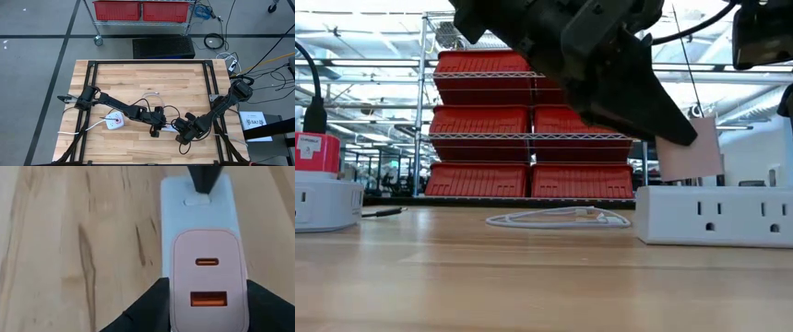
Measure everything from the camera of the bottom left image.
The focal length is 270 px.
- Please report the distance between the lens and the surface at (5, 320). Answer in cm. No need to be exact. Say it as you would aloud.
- Twenty-one centimetres.
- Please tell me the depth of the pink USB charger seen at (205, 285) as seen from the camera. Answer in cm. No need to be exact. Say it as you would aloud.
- Nine centimetres.
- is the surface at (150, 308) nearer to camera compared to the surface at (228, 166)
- Yes.
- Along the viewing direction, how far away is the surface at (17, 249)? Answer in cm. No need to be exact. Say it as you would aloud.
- Twenty-four centimetres.
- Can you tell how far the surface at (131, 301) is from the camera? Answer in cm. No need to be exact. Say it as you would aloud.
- Twenty centimetres.
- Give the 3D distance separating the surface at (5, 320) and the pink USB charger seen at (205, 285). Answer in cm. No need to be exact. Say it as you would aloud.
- Seventeen centimetres.
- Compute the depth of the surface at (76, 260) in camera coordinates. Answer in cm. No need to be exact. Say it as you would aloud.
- Twenty-two centimetres.
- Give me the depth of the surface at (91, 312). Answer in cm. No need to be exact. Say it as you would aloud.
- Twenty centimetres.
